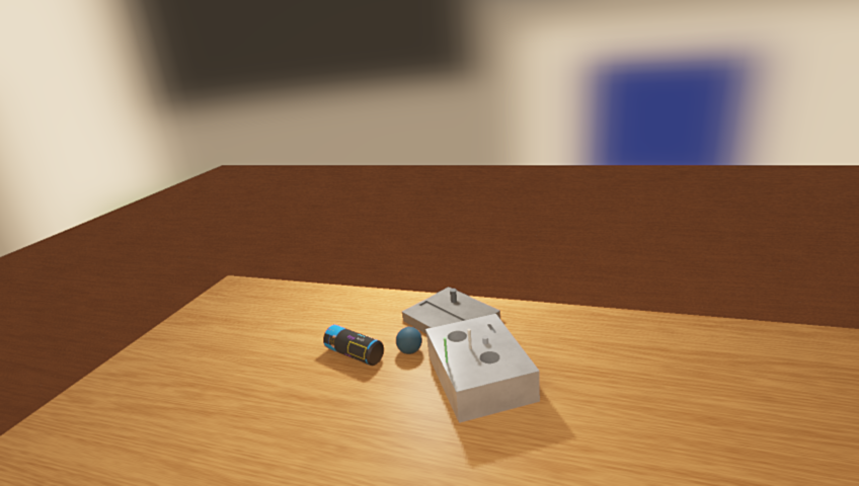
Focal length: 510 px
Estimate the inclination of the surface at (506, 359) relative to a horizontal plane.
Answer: Approximately 0 degrees
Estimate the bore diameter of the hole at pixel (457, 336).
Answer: Approximately 0.040 m
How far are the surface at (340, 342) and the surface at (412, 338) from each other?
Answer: Approximately 0.151 m
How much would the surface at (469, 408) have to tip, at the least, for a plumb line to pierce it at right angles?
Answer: Approximately 90 degrees
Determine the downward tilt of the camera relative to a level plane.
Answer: Approximately 23 degrees
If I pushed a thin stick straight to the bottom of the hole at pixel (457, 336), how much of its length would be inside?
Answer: Approximately 0.020 m
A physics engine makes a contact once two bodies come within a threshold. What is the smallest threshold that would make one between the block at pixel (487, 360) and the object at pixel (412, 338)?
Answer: Approximately 0.017 m
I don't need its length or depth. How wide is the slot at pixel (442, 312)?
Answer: Approximately 0.026 m
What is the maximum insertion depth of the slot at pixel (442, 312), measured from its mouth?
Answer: Approximately 0.006 m
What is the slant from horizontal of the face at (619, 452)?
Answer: Approximately 0 degrees
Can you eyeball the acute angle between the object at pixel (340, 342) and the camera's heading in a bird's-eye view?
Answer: Approximately 52 degrees
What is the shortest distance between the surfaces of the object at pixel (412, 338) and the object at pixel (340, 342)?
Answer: Approximately 0.025 m
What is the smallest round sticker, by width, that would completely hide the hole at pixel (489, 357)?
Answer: Approximately 0.038 m
